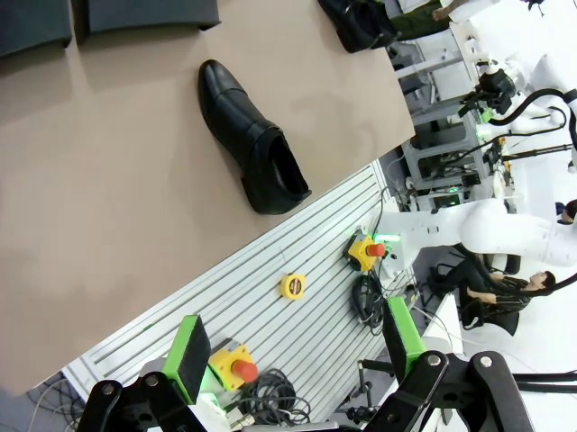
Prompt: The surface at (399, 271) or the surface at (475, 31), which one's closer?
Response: the surface at (399, 271)

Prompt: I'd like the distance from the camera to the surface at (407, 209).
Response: 2.876 m

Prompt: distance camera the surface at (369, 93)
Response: 0.835 m

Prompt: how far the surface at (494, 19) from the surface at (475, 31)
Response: 0.625 m

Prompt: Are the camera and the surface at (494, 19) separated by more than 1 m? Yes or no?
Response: yes

